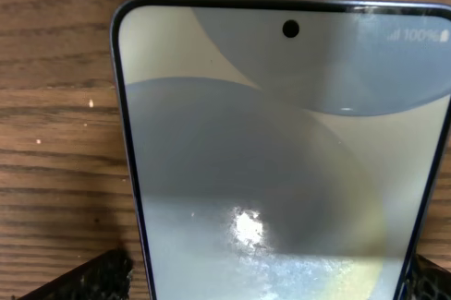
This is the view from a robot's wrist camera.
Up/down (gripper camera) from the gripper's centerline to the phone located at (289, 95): Up.
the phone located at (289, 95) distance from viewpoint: 2.7 in.
